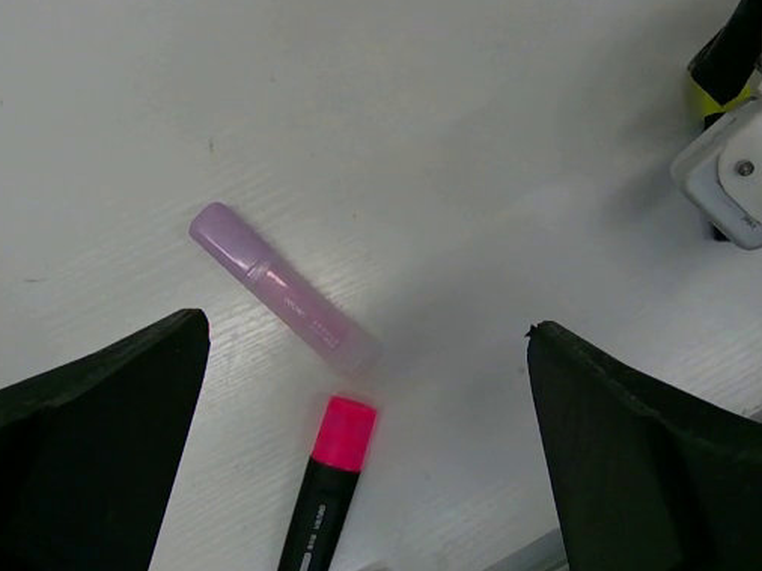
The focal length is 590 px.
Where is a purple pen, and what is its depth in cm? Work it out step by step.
Pixel: (219, 231)
Edge pixels: (200, 212), (368, 367)
Span in pixels = sqrt((368 - 200)^2 + (367 - 212)^2) = 229 px
Actual span ≈ 12.0 cm
Depth = focal length * actual span / span in pixels = 590 * 12.0 / 229 = 30.9 cm
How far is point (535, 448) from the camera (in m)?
0.320
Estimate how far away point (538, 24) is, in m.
0.345
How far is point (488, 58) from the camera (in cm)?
34.1
